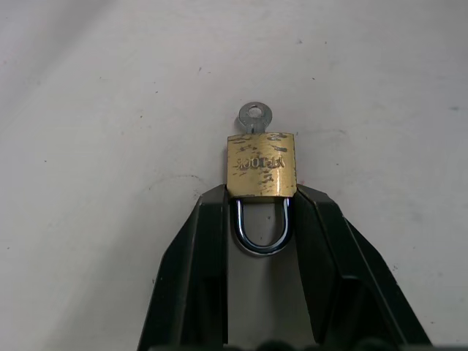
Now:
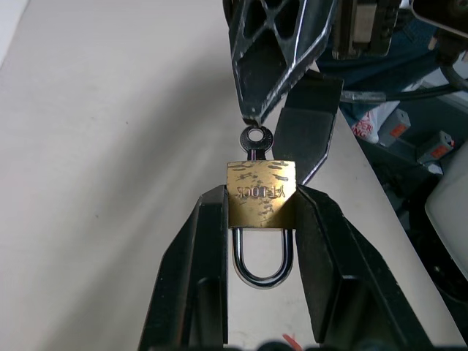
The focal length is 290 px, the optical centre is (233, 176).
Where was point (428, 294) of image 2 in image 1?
out of view
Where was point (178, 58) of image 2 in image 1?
out of view
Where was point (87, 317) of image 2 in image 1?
out of view
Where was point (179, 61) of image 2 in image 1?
out of view
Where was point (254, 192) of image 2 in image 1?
moved
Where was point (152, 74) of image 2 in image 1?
out of view
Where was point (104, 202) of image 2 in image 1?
out of view
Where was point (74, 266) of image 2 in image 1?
out of view
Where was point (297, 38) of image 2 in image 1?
moved
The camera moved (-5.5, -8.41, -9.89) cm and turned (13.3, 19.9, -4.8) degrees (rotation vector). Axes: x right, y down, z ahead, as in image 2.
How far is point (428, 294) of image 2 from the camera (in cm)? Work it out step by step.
Match in image 1: out of view, so can't triangulate
Estimated depth: about 20.8 cm
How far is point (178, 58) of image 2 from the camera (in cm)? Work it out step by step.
Match in image 1: out of view, so can't triangulate
Estimated depth: about 31.1 cm
